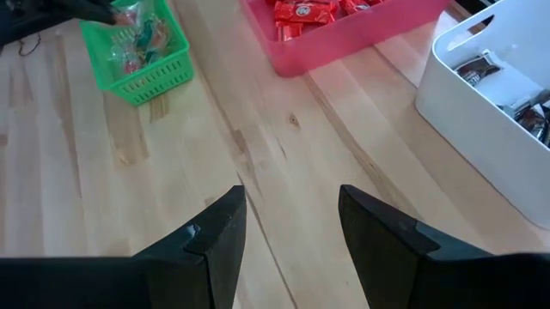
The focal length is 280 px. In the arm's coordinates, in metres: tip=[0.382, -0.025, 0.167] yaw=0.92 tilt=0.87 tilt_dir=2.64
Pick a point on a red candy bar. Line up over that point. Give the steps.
Red candy bar: at (289, 29)
Where the gripper would land: (317, 259)
Gap right in the image ≈ -0.017 m
Gap up in the image ≈ 0.286 m
Image right, in the arm's axes = (cos(yaw), sin(yaw)) = (cos(0.92), sin(0.92)) = (0.606, 0.796)
Image up, in the arm's axes = (-sin(yaw), cos(yaw)) = (-0.796, 0.606)
Move = gap right × image right + gap up × image up = -0.017 × (0.606, 0.796) + 0.286 × (-0.796, 0.606) = (-0.238, 0.160) m
Target = tip + move = (0.382, -0.025) + (-0.238, 0.160) = (0.144, 0.135) m
Distance to move = √((-0.238)² + 0.160²) = 0.287 m
Already lined up (within 0.02 m)? 0.287 ≥ 0.02, so no
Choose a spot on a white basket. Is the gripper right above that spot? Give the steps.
White basket: at (499, 147)
Where the gripper would land: (317, 259)
Gap right in the image ≈ 0.157 m
Gap up in the image ≈ 0.078 m
Image right, in the arm's axes = (cos(yaw), sin(yaw)) = (cos(0.92), sin(0.92)) = (0.606, 0.796)
Image up, in the arm's axes = (-sin(yaw), cos(yaw)) = (-0.796, 0.606)
Move = gap right × image right + gap up × image up = 0.157 × (0.606, 0.796) + 0.078 × (-0.796, 0.606) = (0.033, 0.172) m
Target = tip + move = (0.382, -0.025) + (0.033, 0.172) = (0.415, 0.147) m
Distance to move = √(0.033² + 0.172²) = 0.175 m
Lined up (within 0.02 m)? 0.175 ≥ 0.02, so no
